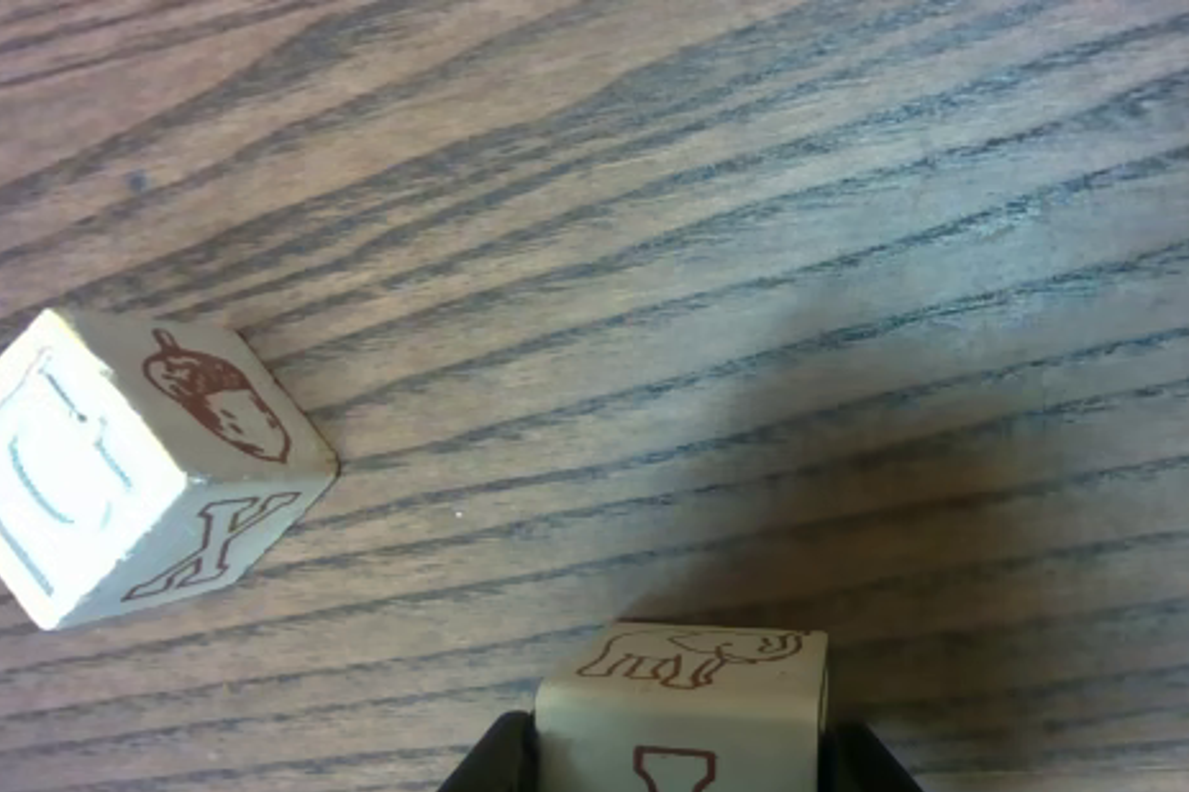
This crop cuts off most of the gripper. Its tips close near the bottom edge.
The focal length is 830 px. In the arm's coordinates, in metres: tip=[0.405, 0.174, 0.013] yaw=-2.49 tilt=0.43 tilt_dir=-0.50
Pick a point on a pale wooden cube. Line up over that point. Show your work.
Pale wooden cube: at (126, 460)
Going straight down, the gripper lands at: (705, 763)
Gap right in the picture ≈ -0.070 m
Gap up in the picture ≈ 0.034 m
Picture right, in the arm's axes = (cos(yaw), sin(yaw)) = (cos(-2.49), sin(-2.49)) = (-0.795, -0.606)
Picture up, in the arm's axes = (-sin(yaw), cos(yaw)) = (0.606, -0.795)
Move = gap right · picture right + gap up · picture up = -0.070 · (-0.795, -0.606) + 0.034 · (0.606, -0.795) = (0.076, 0.015) m
New position = tip + move = (0.405, 0.174) + (0.076, 0.015) = (0.481, 0.189) m
Distance to move = √(0.076² + 0.015²) = 0.077 m
Already lined up (within 0.02 m)? 0.077 ≥ 0.02, so no
